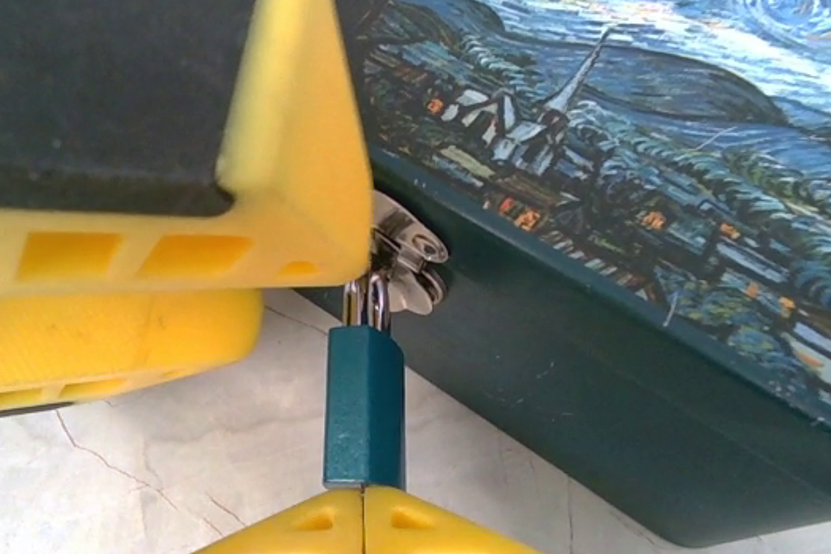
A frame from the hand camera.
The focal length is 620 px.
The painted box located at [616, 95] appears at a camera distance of 10 centimeters.
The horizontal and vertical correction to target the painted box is 4 centimeters to the right and 6 centimeters up.
